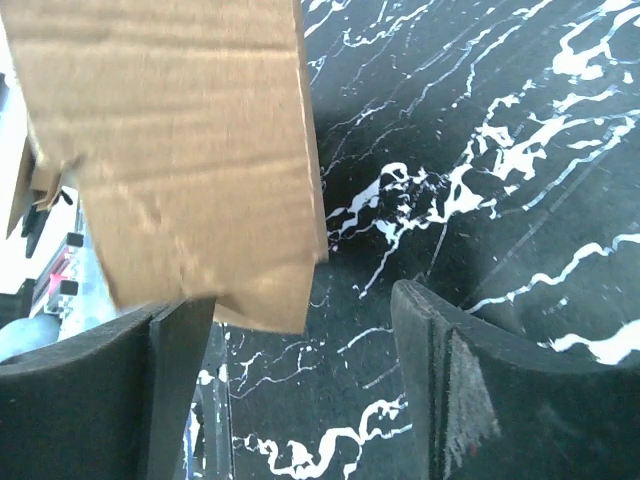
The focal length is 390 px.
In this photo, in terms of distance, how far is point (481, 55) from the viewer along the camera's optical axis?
22.9 cm

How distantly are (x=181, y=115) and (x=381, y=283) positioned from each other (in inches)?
6.51

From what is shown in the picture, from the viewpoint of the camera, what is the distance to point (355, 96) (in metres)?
0.300

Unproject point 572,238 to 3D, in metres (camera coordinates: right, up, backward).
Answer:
(0.114, 0.002, -0.176)

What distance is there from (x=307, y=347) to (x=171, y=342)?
0.172 metres

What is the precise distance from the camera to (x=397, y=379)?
0.224 meters

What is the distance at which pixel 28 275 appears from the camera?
126.6 centimetres

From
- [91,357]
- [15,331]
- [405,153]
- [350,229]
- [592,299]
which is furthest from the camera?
[15,331]

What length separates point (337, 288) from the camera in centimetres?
27.1

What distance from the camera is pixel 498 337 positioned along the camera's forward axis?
0.090m

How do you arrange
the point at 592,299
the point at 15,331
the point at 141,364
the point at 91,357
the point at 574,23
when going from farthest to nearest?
1. the point at 15,331
2. the point at 574,23
3. the point at 592,299
4. the point at 141,364
5. the point at 91,357

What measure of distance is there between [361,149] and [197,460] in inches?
11.91

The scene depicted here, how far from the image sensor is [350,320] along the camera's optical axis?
0.257 metres

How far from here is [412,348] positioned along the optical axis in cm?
12.7

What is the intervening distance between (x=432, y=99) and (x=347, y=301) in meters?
0.141

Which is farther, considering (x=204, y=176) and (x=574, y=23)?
(x=574, y=23)

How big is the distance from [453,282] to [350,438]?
0.114 m

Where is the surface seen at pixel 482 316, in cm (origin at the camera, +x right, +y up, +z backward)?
(8.1, -3.6, -19.6)

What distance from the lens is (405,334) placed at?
135 millimetres

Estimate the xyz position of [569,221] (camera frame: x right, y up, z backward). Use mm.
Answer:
(114, 10, -178)

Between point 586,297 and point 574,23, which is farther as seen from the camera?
point 574,23

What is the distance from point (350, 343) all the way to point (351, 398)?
3.3 centimetres
